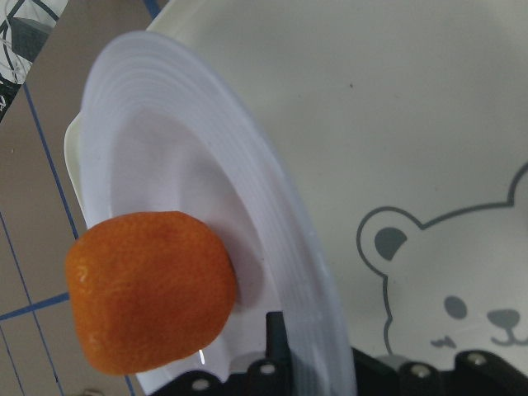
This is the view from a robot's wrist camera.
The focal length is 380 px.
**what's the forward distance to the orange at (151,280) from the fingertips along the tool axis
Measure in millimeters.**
About 25 mm

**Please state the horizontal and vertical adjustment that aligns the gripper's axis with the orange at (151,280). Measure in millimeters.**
66 mm to the left, 16 mm up

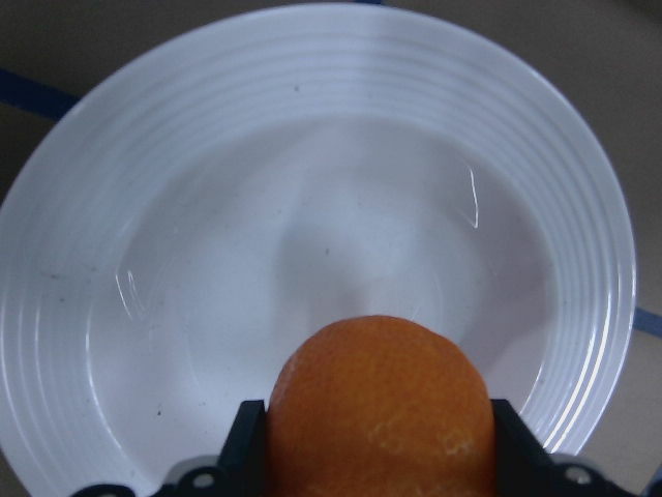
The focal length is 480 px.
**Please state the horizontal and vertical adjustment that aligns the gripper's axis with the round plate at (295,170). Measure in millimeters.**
25 mm to the left, 83 mm up

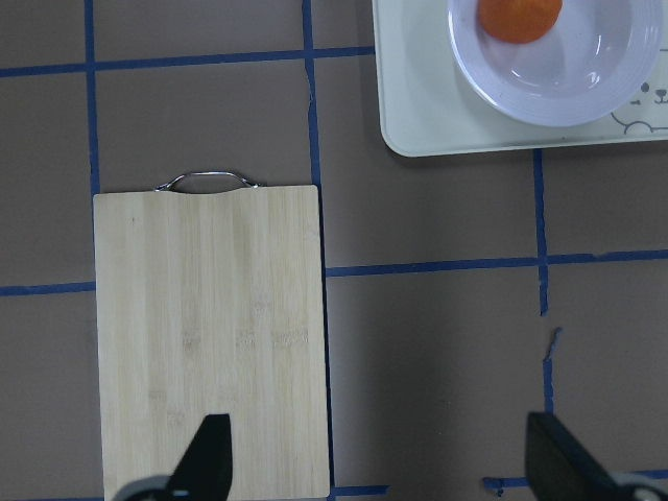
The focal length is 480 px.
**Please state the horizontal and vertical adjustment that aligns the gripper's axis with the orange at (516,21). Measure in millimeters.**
159 mm to the right, 245 mm up

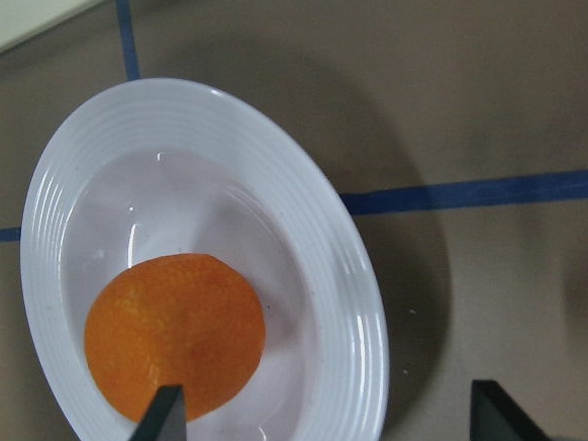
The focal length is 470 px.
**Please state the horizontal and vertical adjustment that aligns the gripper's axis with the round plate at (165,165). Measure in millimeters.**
70 mm to the left, 78 mm up

